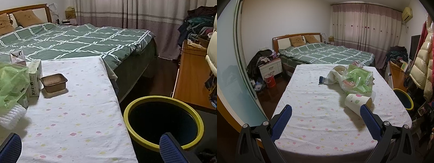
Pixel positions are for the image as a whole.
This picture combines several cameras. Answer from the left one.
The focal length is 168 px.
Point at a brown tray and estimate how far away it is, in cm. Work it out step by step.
Position in the image: (53, 82)
Edge pixels: (43, 86), (66, 80)
Size in pixels = √((66 - 43)² + (86 - 80)²) = 24 px
Physical size ≈ 7.0 cm
Depth = focal length × physical size / size in pixels = 168 × 7.0 / 24 = 49.0 cm
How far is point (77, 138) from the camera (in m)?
0.316
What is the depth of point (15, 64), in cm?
39.7
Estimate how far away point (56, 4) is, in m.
3.292
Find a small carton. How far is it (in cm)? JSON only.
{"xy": [34, 81], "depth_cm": 43.8}
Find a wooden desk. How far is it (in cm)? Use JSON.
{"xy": [189, 79], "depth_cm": 90.6}
